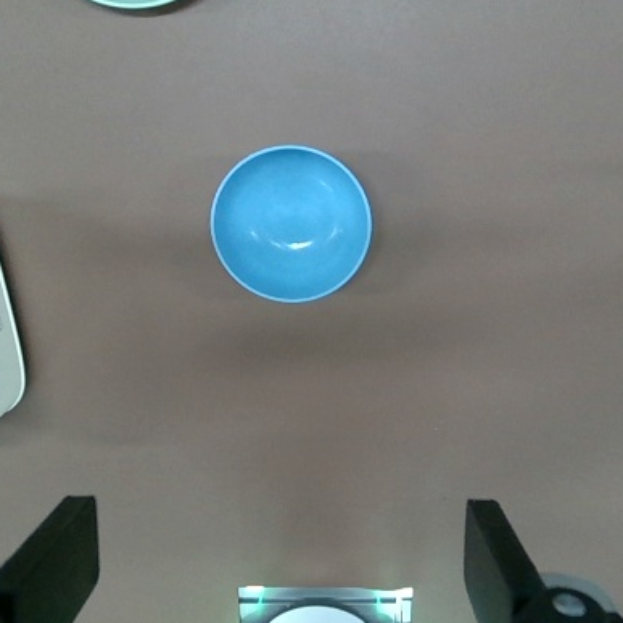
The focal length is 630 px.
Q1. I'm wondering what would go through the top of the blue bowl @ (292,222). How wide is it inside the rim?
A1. ~123 mm

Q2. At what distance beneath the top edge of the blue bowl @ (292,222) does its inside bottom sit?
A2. ~36 mm

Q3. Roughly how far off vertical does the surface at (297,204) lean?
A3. ~87°

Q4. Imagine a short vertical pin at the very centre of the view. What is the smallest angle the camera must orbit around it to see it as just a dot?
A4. ~21°

